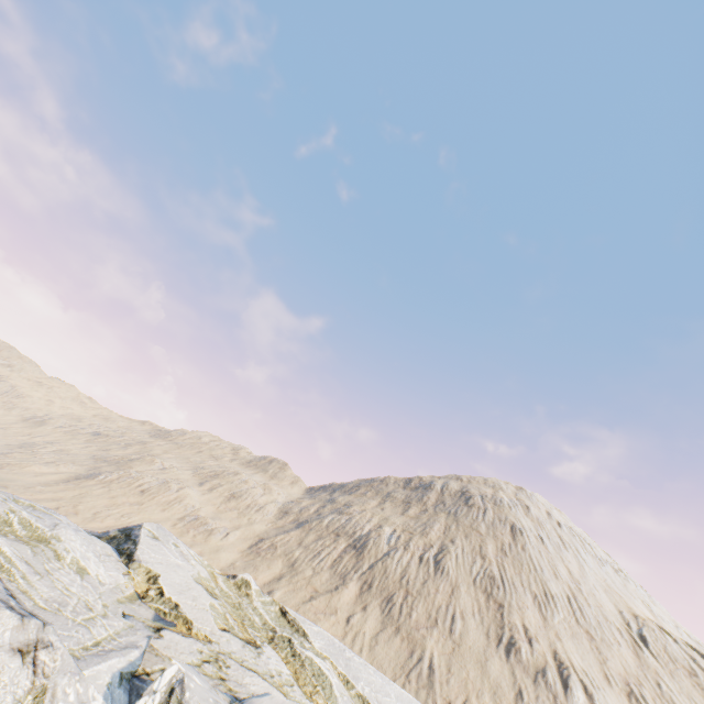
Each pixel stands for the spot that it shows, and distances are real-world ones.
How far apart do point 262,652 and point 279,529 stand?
6208 cm

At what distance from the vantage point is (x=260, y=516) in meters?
75.6

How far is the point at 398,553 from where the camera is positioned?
5959cm

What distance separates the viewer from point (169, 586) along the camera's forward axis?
14.2 metres

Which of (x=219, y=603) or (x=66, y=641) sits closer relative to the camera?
(x=66, y=641)

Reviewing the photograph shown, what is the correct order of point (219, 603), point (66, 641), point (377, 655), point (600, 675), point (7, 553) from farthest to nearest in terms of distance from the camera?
point (600, 675)
point (377, 655)
point (219, 603)
point (7, 553)
point (66, 641)

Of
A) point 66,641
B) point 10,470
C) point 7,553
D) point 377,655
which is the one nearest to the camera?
point 66,641

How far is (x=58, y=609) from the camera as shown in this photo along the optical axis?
10383mm

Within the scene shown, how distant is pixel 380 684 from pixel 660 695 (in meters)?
52.3

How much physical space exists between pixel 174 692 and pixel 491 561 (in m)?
65.3

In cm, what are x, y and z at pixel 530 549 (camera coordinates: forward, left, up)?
(6519, -3310, -3657)

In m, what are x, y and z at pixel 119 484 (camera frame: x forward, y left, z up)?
(68.94, 45.56, -25.96)

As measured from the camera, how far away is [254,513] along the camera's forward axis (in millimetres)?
76125

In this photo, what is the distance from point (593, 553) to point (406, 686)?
5939cm

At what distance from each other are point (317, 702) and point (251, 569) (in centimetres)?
4646

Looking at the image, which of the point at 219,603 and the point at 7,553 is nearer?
the point at 7,553

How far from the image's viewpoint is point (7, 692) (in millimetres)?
5660

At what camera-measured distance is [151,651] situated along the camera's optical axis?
11047mm

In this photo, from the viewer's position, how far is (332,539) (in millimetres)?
64688

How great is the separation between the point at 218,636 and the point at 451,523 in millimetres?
68471

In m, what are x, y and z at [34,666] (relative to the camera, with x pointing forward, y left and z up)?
(6.14, 5.53, -5.48)

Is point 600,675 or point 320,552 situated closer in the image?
point 600,675

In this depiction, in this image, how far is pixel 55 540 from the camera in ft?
41.8
